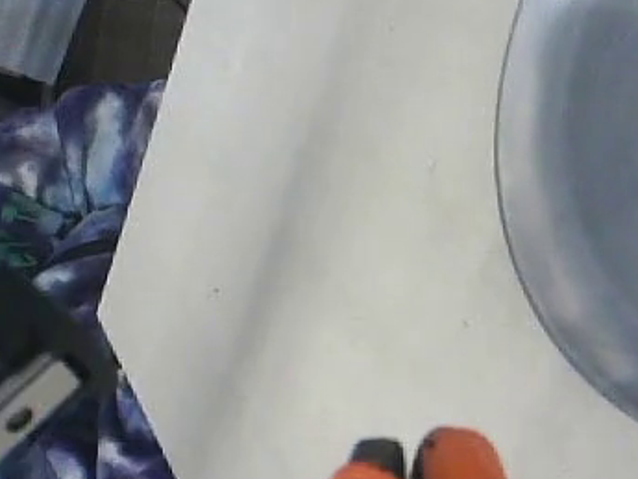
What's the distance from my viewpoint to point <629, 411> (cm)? I'd say 30.1 cm.
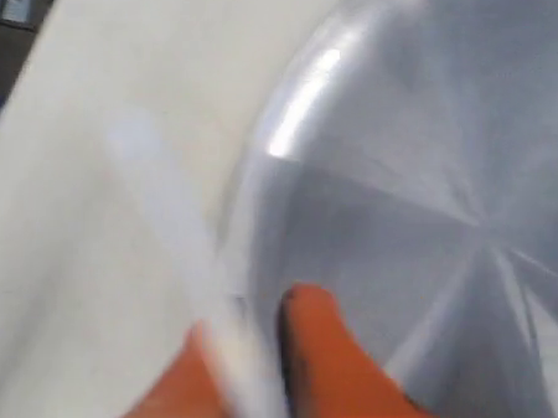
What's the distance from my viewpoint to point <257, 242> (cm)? I'd say 29.5 cm.
